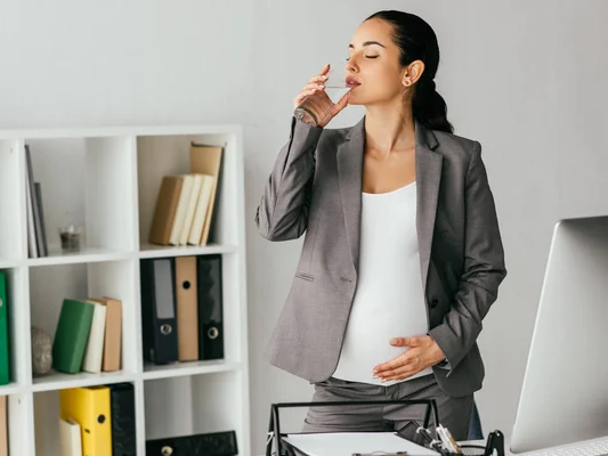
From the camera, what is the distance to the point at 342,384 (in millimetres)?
2355

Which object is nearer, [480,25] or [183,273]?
[183,273]

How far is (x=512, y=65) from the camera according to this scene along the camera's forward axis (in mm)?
4169

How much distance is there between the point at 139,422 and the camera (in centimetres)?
316

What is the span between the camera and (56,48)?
10.8ft

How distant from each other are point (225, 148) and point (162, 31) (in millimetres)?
497

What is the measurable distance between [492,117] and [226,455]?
1.73m

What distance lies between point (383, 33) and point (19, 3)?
53.9 inches

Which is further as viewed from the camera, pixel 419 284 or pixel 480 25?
pixel 480 25

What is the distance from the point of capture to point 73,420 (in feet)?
10.6

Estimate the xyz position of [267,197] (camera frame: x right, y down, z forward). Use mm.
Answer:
(-84, -70, 2401)

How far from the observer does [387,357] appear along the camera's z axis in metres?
2.32

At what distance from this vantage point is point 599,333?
165 cm

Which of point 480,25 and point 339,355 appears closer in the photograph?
point 339,355

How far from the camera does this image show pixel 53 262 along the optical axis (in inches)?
118

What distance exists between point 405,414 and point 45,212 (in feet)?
5.04

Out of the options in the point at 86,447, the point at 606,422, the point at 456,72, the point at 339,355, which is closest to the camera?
the point at 606,422

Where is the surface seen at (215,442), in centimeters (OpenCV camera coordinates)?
(-28, 69, 332)

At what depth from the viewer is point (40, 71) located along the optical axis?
10.7 feet

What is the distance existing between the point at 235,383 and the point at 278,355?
97 cm

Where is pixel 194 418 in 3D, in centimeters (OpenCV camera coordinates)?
(-38, 66, 357)

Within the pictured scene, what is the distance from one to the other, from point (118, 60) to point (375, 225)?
1397 mm

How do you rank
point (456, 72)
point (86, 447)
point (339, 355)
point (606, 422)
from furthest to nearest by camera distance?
point (456, 72) → point (86, 447) → point (339, 355) → point (606, 422)
